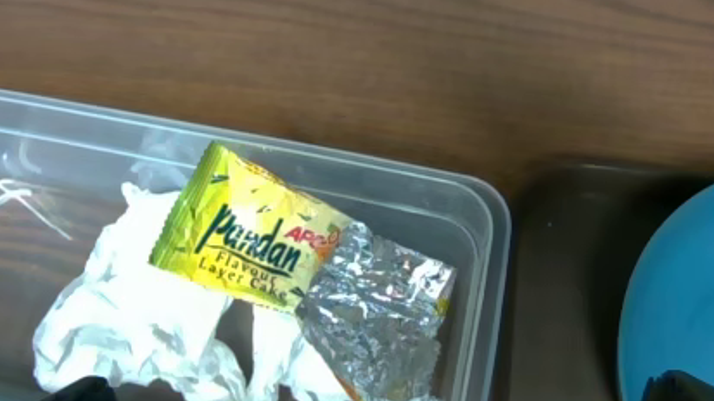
- Depth of the surface at 7,306 from the viewer? Answer in millimetres. Roughly is fine. Use a full sentence.
- Looking through the camera, the surface at 7,306 is about 325 millimetres away.
- Would you say the surface at 529,50 lies more than 570 millimetres from where the camera is?
- No.
- What's the 3D distance the surface at 7,306 to the surface at 529,50? Answer in millimetres. Roughly is fine. Use a full sentence.
- The surface at 7,306 and the surface at 529,50 are 350 millimetres apart.
- What's the depth to the surface at 600,294? Answer in millimetres. Roughly is fine. Use a full sentence.
- The distance between the lens and the surface at 600,294 is 290 millimetres.
- What distance is the surface at 369,253 from the camera at? Answer in millimetres. Roughly is fine. Use a full sentence.
- The surface at 369,253 appears at a camera distance of 241 millimetres.
